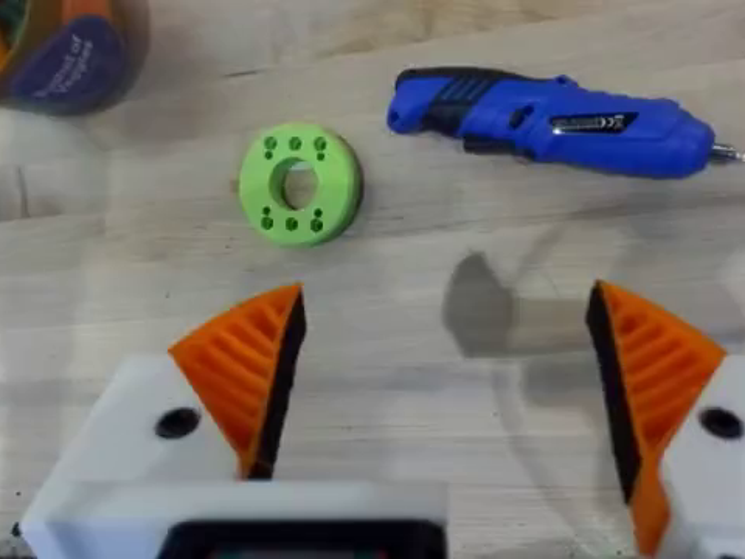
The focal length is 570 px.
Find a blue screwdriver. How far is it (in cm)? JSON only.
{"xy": [550, 121], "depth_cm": 34.3}
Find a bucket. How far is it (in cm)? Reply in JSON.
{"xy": [61, 75], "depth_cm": 39.9}
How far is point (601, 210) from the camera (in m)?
0.379
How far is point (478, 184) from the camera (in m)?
0.396
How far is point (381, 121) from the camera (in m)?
0.410
